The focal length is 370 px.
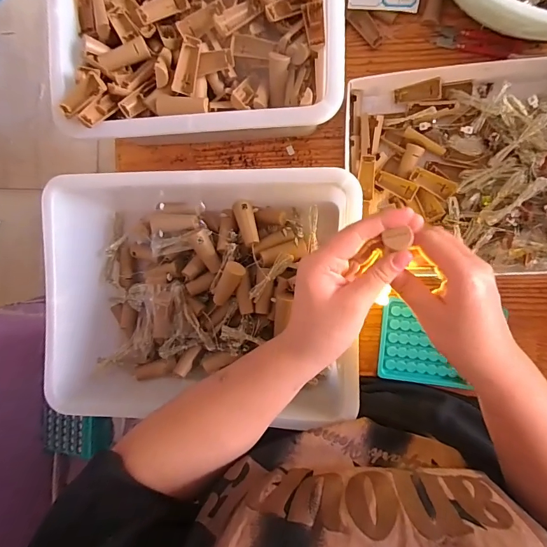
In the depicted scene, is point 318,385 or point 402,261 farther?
point 318,385

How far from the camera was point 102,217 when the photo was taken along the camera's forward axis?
0.45 metres

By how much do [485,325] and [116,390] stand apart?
1.318ft

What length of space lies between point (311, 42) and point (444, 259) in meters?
0.24

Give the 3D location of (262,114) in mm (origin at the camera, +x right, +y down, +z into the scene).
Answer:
(-10, -151, 355)

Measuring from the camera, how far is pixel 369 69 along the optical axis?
1.445 feet

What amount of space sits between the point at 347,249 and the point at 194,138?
292 millimetres

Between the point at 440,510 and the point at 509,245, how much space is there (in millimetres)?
277

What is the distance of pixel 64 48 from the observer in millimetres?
384

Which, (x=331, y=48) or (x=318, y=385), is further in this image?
(x=318, y=385)

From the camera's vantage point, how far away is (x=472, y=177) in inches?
15.89

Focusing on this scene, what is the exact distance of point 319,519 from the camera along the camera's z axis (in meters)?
0.25

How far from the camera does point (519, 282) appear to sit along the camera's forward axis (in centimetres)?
41.9

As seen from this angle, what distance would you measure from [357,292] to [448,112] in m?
0.27

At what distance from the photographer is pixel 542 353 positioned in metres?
0.42

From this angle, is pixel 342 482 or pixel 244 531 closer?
pixel 244 531

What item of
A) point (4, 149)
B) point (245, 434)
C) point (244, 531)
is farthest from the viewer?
point (4, 149)

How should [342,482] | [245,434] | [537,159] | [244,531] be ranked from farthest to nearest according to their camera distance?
1. [537,159]
2. [245,434]
3. [342,482]
4. [244,531]

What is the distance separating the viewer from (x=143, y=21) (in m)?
0.38

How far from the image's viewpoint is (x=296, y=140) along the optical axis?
45.6 centimetres

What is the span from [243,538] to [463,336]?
20.5cm

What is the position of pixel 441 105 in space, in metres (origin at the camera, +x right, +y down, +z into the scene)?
(0.186, -0.186, 0.411)

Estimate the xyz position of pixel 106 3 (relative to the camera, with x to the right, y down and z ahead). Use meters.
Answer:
(-0.167, -0.270, 0.380)
